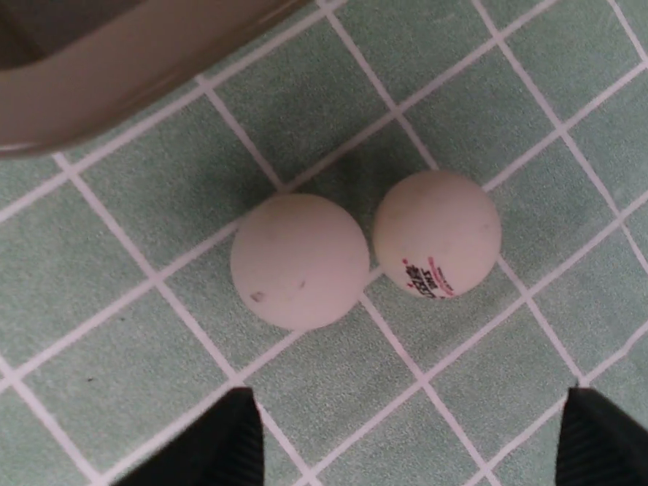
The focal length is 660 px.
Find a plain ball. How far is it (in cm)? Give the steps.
Position in the image: (300, 254)
Edge pixels: (230, 261), (369, 261)
Apparent span = 369 - 230 = 139 px
Actual span ~ 3.9 cm
Depth = focal length * actual span / apparent span = 660 * 3.9 / 139 = 18.5 cm
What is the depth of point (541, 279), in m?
0.239
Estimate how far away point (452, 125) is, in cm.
23.1
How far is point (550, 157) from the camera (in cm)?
24.2
